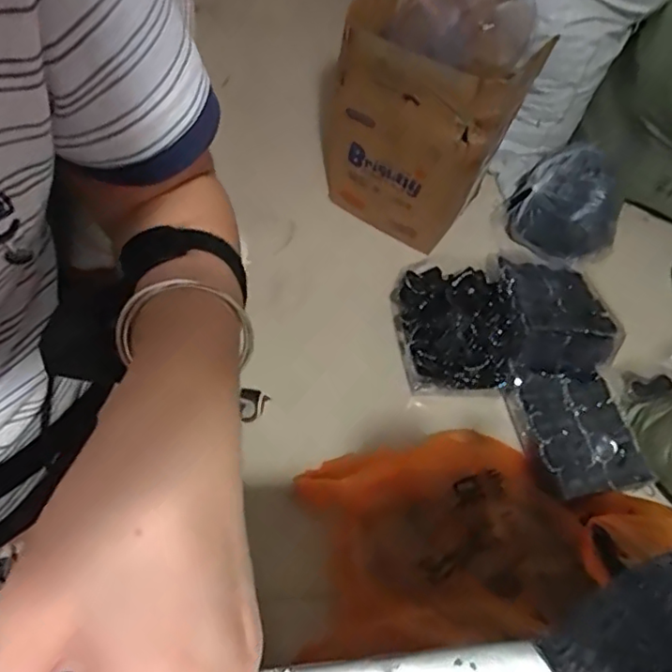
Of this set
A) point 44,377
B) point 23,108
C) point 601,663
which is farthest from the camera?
point 44,377

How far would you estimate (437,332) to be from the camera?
1098 millimetres

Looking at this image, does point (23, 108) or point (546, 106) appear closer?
point (23, 108)

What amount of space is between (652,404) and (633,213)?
600 mm

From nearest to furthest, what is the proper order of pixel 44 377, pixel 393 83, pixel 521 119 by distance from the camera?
pixel 44 377, pixel 393 83, pixel 521 119

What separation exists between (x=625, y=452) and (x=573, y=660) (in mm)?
858

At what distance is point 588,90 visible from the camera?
126.6 centimetres

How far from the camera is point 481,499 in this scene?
965 mm

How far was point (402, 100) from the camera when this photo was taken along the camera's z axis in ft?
3.56

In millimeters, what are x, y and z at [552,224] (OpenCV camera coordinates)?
(474, -244, 1261)

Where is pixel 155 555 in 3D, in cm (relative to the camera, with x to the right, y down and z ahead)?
(-5.0, 6.1, 16.0)

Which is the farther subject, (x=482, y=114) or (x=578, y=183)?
(x=578, y=183)

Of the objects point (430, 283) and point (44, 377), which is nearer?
point (44, 377)

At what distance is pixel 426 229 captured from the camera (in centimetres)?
124.0

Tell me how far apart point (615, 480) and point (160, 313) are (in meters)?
1.00

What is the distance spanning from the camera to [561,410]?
1083mm

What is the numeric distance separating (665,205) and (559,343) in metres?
0.54

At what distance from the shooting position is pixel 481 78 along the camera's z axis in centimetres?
95.4

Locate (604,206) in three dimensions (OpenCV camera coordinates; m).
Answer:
(0.569, -0.275, 1.217)

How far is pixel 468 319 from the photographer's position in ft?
3.60

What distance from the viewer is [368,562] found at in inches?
35.40

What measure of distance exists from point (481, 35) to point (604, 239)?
528mm

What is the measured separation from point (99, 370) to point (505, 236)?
1135 mm
